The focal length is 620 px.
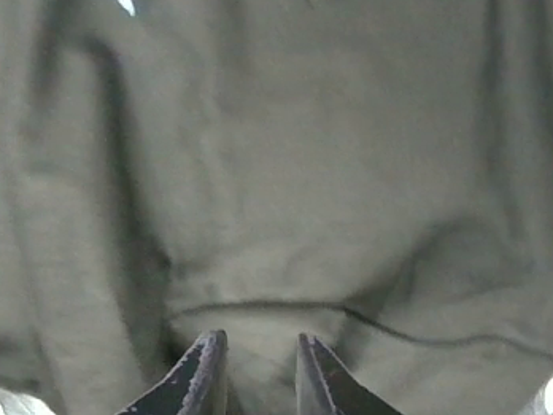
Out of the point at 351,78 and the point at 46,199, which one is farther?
the point at 46,199

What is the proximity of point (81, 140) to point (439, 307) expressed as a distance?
0.462 ft

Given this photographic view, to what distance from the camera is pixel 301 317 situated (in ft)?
0.76

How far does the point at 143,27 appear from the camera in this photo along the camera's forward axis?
0.20 meters

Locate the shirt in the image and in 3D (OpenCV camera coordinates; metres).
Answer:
[355, 116], at (0.025, -0.028, 0.201)

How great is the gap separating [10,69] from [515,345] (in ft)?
0.67

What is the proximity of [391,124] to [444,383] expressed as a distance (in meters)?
0.11

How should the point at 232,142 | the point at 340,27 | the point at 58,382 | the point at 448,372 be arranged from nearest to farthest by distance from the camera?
1. the point at 340,27
2. the point at 232,142
3. the point at 448,372
4. the point at 58,382

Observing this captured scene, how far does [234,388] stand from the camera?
248 mm

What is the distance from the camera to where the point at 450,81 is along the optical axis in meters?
0.19

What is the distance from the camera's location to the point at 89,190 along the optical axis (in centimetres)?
22.6

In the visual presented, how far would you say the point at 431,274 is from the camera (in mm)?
220

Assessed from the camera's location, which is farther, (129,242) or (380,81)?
(129,242)

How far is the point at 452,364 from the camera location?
0.771 ft

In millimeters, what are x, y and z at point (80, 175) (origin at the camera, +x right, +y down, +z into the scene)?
(-71, -11, 225)

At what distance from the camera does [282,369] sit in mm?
243

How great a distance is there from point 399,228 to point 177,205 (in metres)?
0.08

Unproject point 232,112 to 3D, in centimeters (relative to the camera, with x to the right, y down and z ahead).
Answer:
(-1.4, -3.1, 20.7)
